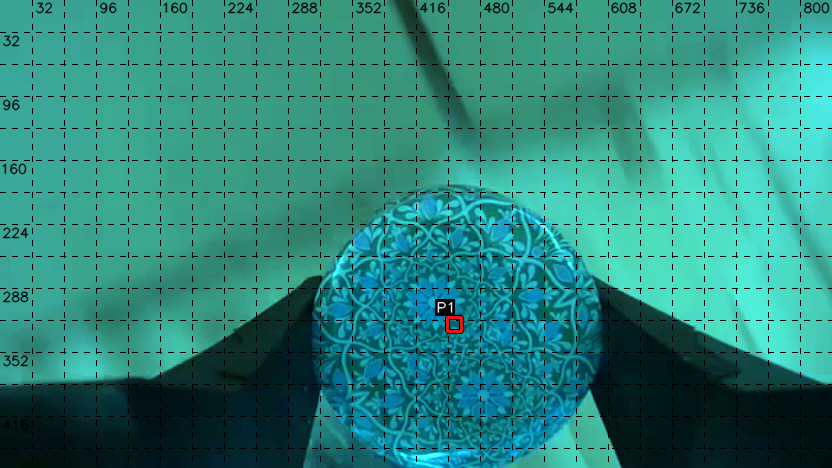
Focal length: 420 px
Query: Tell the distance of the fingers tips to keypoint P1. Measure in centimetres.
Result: 2.3 cm.
